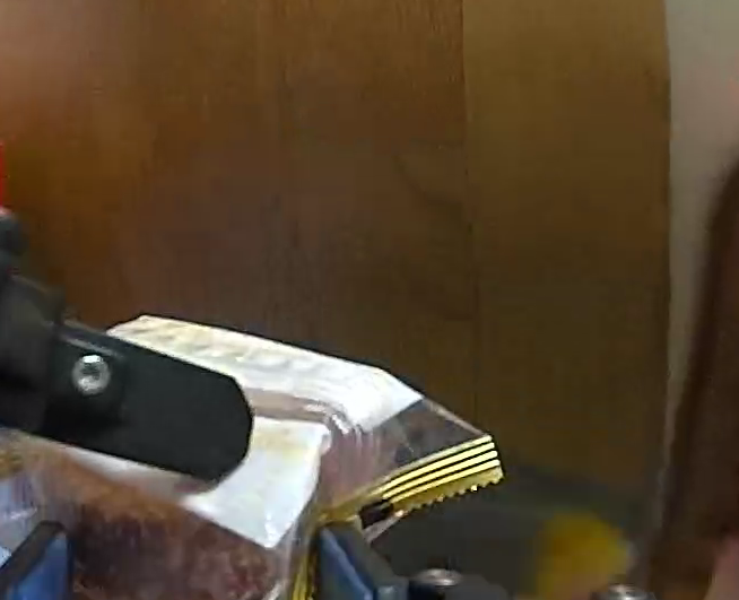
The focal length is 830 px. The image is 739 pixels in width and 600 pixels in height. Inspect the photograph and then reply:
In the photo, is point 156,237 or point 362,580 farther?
point 156,237

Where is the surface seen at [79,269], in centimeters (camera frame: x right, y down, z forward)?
(-17.1, -1.9, 48.0)

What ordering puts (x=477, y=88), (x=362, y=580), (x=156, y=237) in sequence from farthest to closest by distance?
(x=156, y=237)
(x=477, y=88)
(x=362, y=580)

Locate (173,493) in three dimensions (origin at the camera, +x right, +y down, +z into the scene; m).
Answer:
(-0.031, 0.031, 0.129)

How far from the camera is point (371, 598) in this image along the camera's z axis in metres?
0.10

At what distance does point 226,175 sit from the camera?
1.387 feet

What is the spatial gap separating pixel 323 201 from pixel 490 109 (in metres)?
0.10

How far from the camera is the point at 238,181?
16.55 inches

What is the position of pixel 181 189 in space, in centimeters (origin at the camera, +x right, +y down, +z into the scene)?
(-9.8, -5.9, 43.5)

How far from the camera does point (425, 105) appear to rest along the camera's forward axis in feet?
1.21

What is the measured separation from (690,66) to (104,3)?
0.30 m

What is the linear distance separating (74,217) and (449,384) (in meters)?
0.24

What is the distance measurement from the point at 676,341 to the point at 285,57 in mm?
225

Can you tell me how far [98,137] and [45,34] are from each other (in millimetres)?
73

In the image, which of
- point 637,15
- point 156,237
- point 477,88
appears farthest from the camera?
point 156,237

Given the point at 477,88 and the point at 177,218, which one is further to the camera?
the point at 177,218

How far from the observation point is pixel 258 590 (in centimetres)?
12.6

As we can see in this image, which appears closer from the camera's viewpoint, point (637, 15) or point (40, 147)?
point (637, 15)

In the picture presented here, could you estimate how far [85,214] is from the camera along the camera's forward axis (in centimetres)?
46.6

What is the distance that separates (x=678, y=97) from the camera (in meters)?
0.34

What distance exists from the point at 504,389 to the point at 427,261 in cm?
7.2

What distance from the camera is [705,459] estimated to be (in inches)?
14.40

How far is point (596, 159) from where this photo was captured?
347mm
